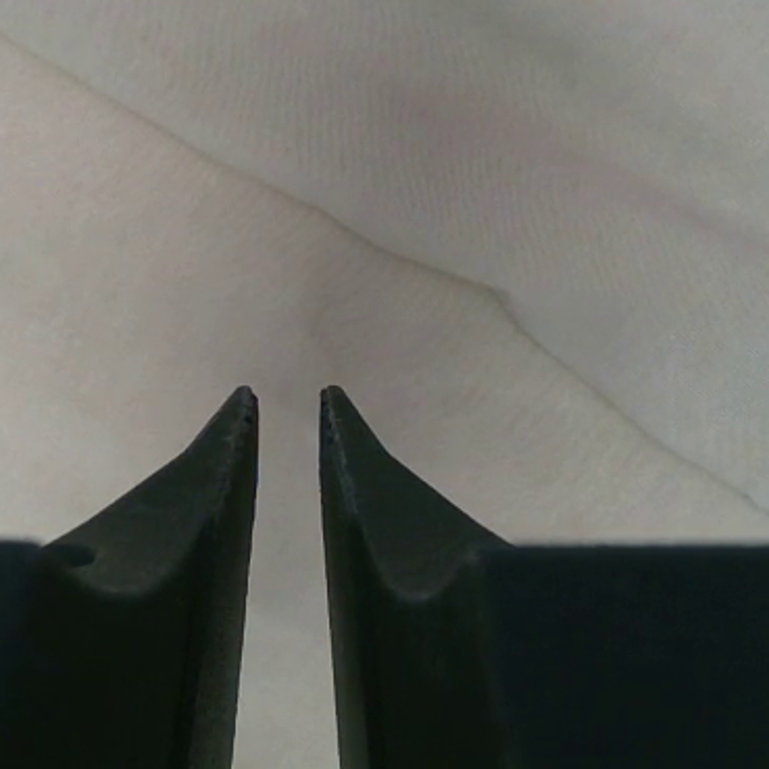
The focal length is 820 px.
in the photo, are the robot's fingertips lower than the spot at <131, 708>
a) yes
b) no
b
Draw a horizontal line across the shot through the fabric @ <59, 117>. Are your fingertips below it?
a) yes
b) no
a
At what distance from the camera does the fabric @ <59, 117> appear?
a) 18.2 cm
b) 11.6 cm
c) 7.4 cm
a
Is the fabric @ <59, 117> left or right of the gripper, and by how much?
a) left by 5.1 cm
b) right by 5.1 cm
a
